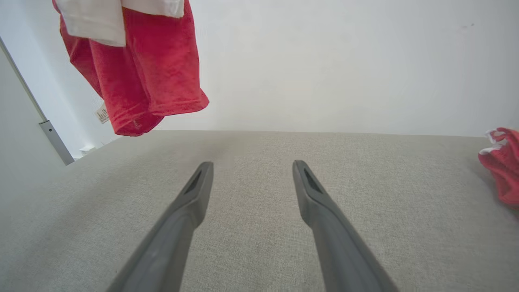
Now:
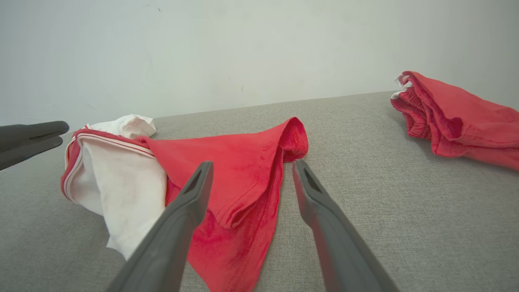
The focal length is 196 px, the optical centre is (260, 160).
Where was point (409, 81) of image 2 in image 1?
[505, 139]
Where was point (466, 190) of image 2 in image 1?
out of view
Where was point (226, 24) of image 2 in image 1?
[295, 50]
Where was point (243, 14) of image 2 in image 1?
[313, 42]
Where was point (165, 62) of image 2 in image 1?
[230, 80]
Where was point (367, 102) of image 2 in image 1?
[444, 149]
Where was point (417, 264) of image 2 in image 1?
out of view
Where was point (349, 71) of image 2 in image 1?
[418, 107]
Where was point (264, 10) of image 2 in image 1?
[336, 40]
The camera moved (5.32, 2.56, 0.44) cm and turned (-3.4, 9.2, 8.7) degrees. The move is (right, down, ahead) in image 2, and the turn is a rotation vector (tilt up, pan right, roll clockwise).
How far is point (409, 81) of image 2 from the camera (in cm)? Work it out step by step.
Same point in image 1: (505, 139)
Lens distortion: too large to triangulate
Depth by eye ≈ 26.2 cm
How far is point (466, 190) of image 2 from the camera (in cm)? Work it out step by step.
Same point in image 1: out of view, so can't triangulate
Depth by eye ≈ 18.4 cm
